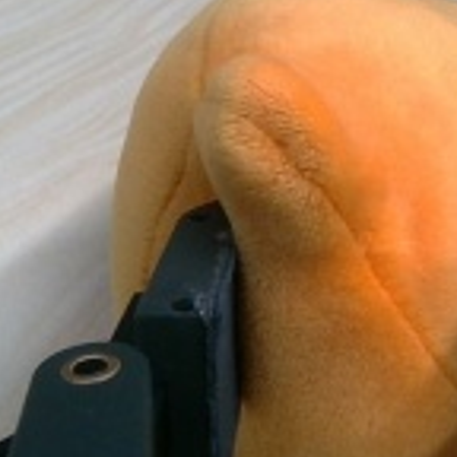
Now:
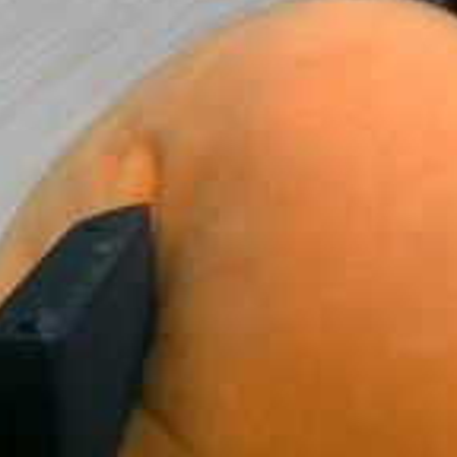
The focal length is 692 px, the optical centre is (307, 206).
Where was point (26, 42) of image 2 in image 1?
[33, 50]
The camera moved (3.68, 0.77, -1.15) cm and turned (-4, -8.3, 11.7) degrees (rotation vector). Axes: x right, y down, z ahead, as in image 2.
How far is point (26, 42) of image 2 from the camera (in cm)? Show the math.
Match in image 1: (33, 50)
Lens distortion: small
Corrected for the turn = (33, 50) rotated by (4, 8.3, -11.7) degrees = (110, 55)
Disparity in x = 110 − 26 = 84 px
Pixels from centre = 110 − 307 = -197 px
Depth = (focal length × move right − pixels from centre × move ahead) ÷ disparity = (692 × 3.68 − (-197) × (-1.15)) ÷ 84 = (2546.56 − 226.55) ÷ 84 = 2320.01 ÷ 84 = 27.6 cm
